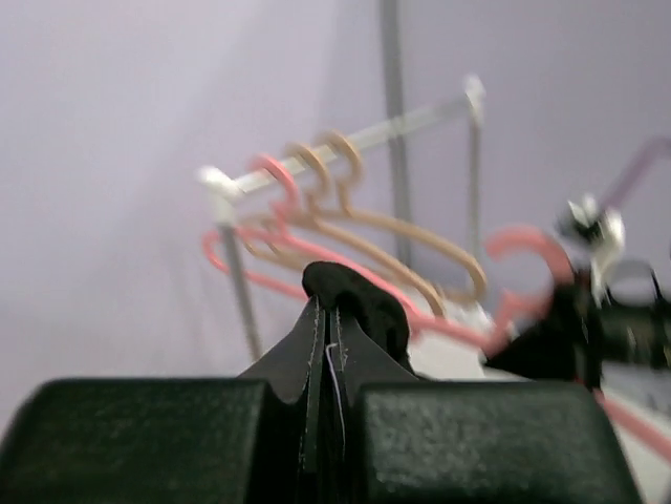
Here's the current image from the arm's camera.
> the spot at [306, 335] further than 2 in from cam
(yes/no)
yes
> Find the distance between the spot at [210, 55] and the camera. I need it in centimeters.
67 cm
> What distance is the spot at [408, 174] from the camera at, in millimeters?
1013 mm
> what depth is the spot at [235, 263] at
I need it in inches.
20 in
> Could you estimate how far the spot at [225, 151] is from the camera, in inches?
30 in
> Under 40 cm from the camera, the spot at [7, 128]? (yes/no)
no
